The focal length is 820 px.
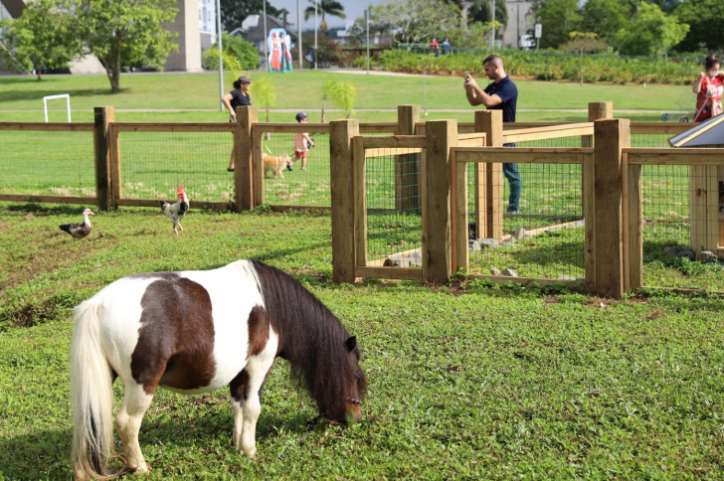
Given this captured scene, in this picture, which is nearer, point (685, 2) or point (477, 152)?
point (477, 152)

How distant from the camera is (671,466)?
402cm

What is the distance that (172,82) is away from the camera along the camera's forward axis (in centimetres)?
4784

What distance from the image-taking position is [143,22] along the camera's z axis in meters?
39.8

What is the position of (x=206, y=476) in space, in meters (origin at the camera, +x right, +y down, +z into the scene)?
(-0.78, 1.18, 4.13)

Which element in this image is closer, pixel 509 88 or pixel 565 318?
pixel 565 318

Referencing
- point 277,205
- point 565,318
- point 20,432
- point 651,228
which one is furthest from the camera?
point 277,205

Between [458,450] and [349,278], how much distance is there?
3986 millimetres

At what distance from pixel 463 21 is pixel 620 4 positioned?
1711cm

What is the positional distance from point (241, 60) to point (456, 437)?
195 ft

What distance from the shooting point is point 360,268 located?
8133 mm

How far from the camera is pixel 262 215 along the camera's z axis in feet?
40.2

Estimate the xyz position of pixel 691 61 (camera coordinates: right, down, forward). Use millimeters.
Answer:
(20437, -11128, 51094)

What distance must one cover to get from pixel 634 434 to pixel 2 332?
5.55 m

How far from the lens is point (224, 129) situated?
1271 cm

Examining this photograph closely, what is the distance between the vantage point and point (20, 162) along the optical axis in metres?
18.6

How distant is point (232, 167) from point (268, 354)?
1225cm

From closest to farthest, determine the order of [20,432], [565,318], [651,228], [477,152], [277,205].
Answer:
[20,432] → [565,318] → [477,152] → [651,228] → [277,205]

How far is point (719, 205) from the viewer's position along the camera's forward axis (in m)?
8.68

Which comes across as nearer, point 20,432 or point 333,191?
point 20,432

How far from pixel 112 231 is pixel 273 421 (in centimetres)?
721

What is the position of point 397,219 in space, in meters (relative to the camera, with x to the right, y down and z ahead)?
(0.46, -0.28, 10.72)

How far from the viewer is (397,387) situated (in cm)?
519
